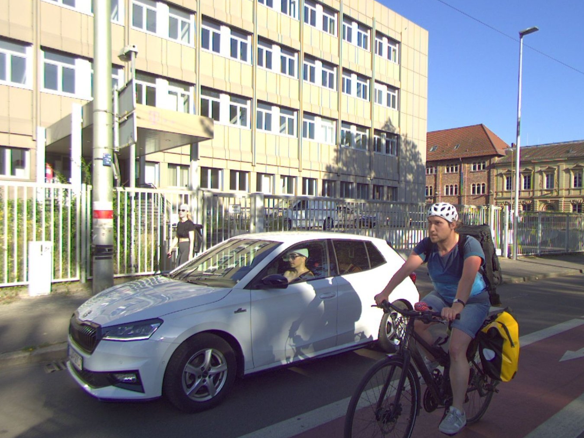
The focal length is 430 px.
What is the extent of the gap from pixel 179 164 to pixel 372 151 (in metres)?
20.0

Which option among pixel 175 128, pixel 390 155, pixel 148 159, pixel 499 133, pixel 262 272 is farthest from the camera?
pixel 499 133

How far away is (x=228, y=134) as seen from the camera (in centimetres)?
3071

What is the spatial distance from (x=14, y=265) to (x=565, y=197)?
2568 inches

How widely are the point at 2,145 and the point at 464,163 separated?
63.1 meters

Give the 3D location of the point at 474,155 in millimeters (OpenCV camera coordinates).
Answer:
(28854, -9548, 67503)

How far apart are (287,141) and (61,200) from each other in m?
27.1

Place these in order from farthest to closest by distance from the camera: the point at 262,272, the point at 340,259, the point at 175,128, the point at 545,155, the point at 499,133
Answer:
the point at 499,133 > the point at 545,155 > the point at 175,128 > the point at 340,259 > the point at 262,272

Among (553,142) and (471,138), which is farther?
(471,138)

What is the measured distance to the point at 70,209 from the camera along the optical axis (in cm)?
896

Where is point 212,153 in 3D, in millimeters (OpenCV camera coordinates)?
(-5428, -4314, 29732)

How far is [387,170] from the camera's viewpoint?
4292cm

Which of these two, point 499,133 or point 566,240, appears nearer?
point 566,240

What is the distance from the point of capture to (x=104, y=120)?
15946mm

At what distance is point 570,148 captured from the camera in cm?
5863

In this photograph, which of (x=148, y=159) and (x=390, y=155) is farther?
(x=390, y=155)

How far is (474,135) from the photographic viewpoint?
70408 millimetres

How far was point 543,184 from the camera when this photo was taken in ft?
196

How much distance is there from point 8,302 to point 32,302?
398mm

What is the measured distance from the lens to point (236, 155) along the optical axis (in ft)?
102

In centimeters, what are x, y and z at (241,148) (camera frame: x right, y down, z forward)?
(-364, -493, 3140)

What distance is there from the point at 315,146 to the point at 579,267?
80.5 feet

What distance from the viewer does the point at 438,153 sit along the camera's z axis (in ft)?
237
